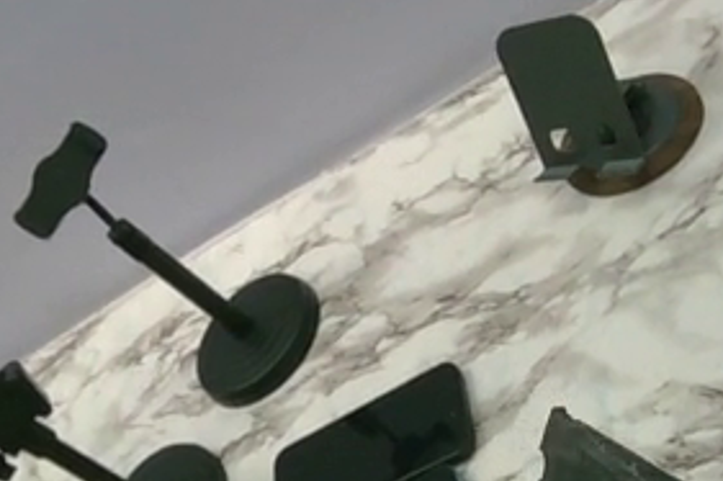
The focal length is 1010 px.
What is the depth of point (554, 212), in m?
0.65
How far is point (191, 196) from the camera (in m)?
0.90
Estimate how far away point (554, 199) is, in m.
0.66
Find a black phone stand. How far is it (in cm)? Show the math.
Pixel: (263, 330)
Edges: (35, 178), (297, 368)
Size in the image = √((297 - 35)² + (368 - 178)²) = 324 px
Actual size ≈ 22.7 cm
Distance = focal length × actual size / size in the image = 1010 × 22.7 / 324 = 70.8 cm
